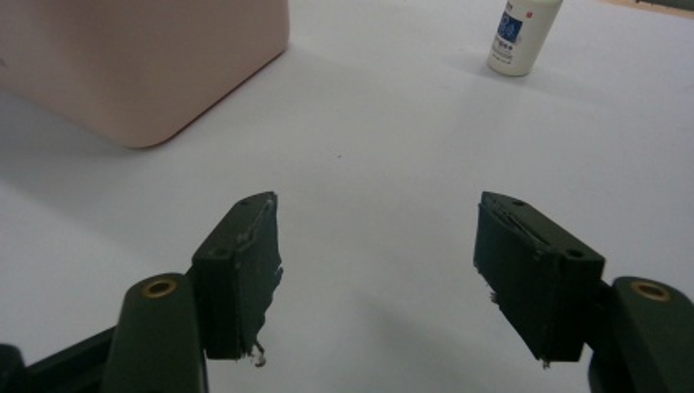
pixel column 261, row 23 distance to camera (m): 0.223
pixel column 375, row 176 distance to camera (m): 0.186
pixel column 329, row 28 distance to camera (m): 0.283
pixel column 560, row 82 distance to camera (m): 0.244
